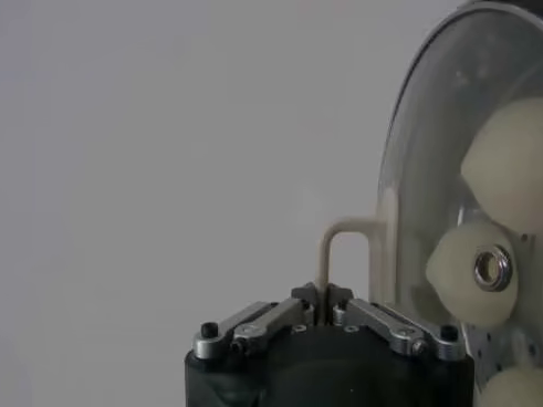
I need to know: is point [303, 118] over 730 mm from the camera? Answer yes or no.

no

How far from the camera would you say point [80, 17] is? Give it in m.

0.570

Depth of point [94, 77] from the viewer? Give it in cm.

56.2

